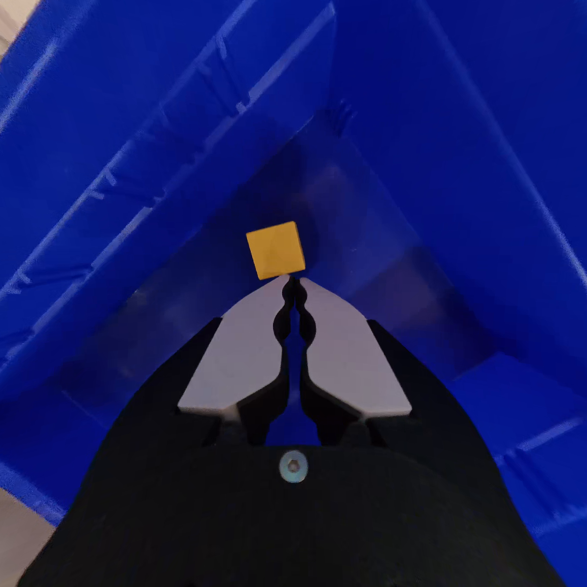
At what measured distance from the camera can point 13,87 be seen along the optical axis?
0.147ft

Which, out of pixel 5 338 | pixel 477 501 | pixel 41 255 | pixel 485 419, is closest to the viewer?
pixel 477 501

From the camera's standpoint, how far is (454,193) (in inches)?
3.74

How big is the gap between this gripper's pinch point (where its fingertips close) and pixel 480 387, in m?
0.130

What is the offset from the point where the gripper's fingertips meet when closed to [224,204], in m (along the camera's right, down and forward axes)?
(-0.041, -0.045, -0.001)

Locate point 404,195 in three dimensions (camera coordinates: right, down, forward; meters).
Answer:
(0.057, -0.051, 0.127)

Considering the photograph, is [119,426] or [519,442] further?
[519,442]

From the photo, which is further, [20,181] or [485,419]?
[485,419]

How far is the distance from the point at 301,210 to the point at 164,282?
9.9 cm

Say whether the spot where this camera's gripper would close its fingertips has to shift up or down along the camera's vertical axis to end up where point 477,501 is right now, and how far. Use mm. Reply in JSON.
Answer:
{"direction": "down", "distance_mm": 49}

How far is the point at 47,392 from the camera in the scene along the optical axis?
7.07 inches

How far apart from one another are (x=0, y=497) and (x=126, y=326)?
0.734ft

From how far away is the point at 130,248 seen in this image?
112 mm

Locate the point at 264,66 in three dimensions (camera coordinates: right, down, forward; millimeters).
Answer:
(-9, -74, 80)

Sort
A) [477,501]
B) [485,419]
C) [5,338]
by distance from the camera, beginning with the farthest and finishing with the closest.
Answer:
1. [485,419]
2. [5,338]
3. [477,501]

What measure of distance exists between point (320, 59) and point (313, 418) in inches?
5.07

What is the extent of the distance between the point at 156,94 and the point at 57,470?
22.3 cm

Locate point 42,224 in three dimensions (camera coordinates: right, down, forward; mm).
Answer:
(-73, -20, 71)

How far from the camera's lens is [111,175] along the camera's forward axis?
0.072 metres

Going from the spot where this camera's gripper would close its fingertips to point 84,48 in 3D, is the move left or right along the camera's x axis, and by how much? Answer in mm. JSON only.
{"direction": "left", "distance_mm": 40}

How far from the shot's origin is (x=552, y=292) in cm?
8.7

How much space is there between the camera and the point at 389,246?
0.147 meters

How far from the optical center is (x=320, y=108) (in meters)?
0.126

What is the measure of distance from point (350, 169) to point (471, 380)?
150mm

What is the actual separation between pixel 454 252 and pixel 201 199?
12.9 centimetres

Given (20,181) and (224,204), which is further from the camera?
(224,204)

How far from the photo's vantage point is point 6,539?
0.236 meters
